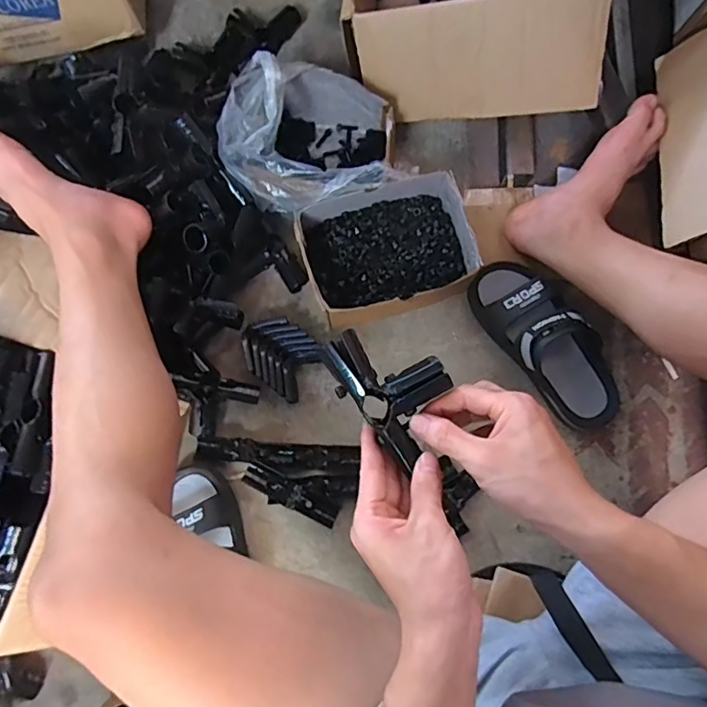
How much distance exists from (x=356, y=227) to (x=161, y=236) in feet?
0.83

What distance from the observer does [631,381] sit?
716 millimetres

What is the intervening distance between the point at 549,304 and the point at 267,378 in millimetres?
394

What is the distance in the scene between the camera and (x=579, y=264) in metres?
0.64

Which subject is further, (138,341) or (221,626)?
(138,341)

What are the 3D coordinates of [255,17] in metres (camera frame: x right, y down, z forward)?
(-0.152, -0.521, 0.810)

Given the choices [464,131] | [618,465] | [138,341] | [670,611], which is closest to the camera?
[670,611]

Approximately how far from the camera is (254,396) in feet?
2.22

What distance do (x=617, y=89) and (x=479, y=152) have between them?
0.20m

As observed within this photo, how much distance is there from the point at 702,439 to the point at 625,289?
0.875 feet

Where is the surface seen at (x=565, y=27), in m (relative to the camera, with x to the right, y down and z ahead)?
(0.257, -0.395, 0.632)

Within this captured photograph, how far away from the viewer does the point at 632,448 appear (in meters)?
0.69

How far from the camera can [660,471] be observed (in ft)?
2.25

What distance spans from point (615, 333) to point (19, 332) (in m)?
0.75

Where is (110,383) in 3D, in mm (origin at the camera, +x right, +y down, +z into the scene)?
(-237, 29, 508)

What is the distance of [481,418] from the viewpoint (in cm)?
40.0

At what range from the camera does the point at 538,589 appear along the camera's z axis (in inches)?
19.60

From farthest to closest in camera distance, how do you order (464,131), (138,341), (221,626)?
(464,131)
(138,341)
(221,626)

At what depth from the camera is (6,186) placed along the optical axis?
0.57 m

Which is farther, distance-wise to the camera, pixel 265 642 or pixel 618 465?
pixel 618 465

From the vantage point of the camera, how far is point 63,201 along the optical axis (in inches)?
22.89

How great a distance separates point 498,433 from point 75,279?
452 mm
